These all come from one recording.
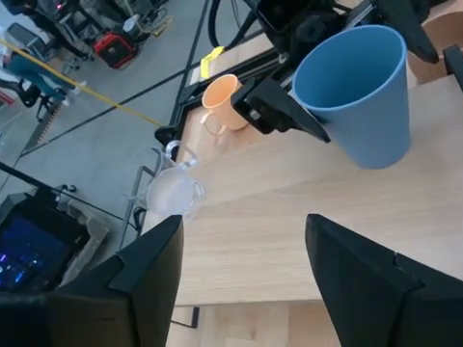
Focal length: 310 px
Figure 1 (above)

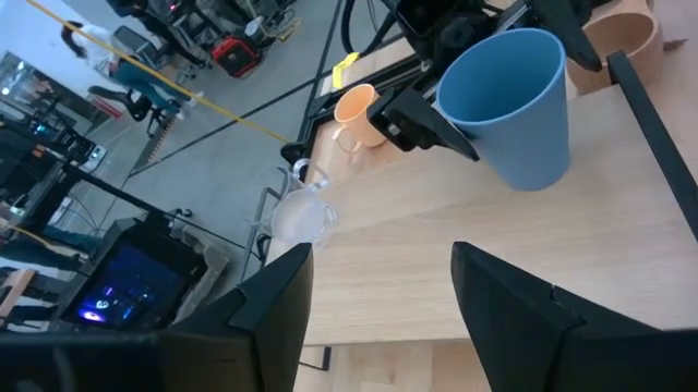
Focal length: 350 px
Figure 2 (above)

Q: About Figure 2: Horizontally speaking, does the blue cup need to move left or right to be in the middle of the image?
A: Left
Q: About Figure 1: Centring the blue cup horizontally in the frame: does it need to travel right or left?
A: Left
